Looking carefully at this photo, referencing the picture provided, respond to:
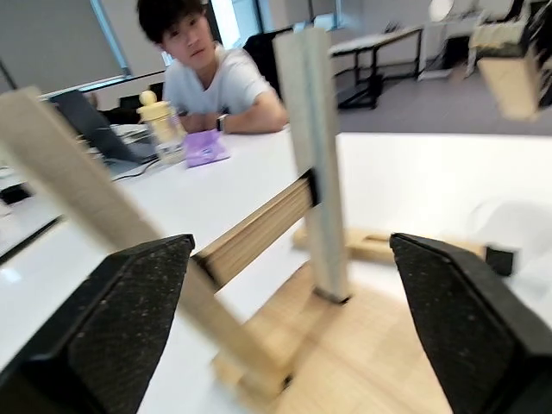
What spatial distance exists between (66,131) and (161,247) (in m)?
0.058

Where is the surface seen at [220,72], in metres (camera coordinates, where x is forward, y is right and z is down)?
(0.872, -0.208, -0.501)

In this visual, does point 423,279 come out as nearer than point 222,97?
Yes

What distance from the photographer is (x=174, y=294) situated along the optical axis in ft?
0.284

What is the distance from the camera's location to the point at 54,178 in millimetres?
93

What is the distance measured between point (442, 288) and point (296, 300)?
196 mm

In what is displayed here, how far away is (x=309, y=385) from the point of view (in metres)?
0.188

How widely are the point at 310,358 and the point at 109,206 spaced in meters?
0.175

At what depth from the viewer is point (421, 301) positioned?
0.079 metres

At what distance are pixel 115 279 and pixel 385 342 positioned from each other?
7.93 inches

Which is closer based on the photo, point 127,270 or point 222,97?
point 127,270

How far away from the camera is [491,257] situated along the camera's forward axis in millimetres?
254

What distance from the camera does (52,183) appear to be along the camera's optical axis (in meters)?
0.092

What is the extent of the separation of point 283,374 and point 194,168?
24.43 inches

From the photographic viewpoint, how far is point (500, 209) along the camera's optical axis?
33.0 centimetres

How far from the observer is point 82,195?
0.322 feet

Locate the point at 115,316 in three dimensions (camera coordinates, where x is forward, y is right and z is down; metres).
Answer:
(0.058, -0.037, 0.021)

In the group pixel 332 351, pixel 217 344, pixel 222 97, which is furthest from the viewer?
pixel 222 97

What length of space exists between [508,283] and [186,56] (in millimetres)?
955

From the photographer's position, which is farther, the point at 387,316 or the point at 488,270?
the point at 387,316

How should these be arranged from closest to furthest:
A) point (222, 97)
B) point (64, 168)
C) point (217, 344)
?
1. point (64, 168)
2. point (217, 344)
3. point (222, 97)

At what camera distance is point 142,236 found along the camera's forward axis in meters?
0.113

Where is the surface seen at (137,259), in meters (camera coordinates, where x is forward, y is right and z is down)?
(0.070, -0.039, 0.010)
